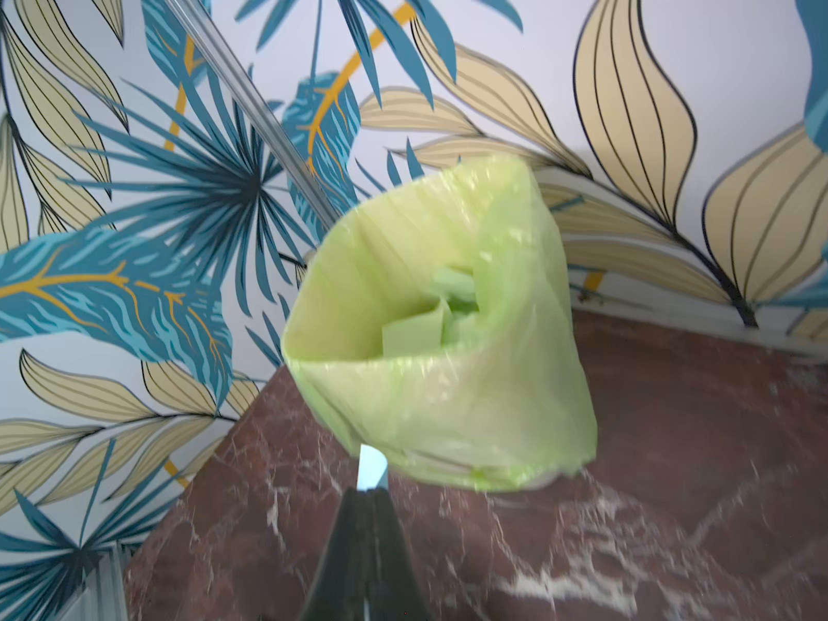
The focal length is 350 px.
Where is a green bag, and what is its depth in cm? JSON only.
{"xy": [476, 415], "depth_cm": 21.6}
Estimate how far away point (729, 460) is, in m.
0.311
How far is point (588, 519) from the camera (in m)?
0.335
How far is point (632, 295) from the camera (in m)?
0.445
